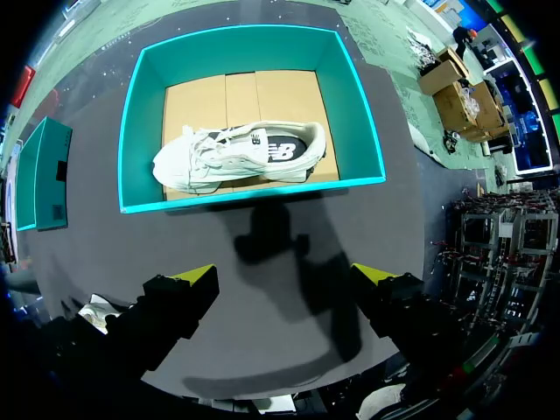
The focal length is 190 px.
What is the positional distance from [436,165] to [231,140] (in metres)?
2.00

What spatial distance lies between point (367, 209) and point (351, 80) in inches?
10.47

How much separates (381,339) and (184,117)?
2.548ft

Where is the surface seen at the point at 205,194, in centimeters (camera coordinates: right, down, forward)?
(-14.1, -1.2, 31.3)

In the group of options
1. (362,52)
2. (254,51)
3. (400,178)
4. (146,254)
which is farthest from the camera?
(362,52)

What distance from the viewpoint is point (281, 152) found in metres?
0.30

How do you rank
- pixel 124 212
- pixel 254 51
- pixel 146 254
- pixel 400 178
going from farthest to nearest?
1. pixel 400 178
2. pixel 146 254
3. pixel 254 51
4. pixel 124 212

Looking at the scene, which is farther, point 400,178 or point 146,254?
point 400,178

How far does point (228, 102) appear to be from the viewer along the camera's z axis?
0.33 meters

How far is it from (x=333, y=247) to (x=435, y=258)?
1.80 meters

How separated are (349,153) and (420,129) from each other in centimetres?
172.8

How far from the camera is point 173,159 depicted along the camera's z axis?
0.798 ft

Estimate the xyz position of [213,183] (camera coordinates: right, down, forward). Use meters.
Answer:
(-0.110, -0.028, 0.273)

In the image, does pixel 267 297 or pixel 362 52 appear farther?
pixel 362 52

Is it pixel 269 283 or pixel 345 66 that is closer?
pixel 345 66

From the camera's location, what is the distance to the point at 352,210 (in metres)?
0.37

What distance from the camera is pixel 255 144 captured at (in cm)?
24.8

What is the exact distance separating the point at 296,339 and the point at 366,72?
73.2cm

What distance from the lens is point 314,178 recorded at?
0.35m

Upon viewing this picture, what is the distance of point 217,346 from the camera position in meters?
0.31

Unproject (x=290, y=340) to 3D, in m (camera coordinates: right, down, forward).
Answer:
(0.016, 0.325, 0.343)

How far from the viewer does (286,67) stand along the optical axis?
341mm

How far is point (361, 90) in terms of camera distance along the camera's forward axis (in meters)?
0.23
